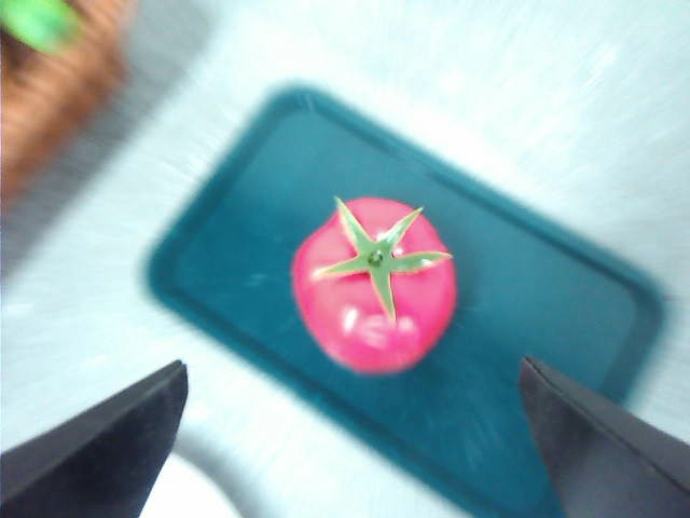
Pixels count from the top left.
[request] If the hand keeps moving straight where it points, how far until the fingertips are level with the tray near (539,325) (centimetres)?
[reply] 13.5
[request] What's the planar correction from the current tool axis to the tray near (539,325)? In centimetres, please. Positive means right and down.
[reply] +10.3, +6.1
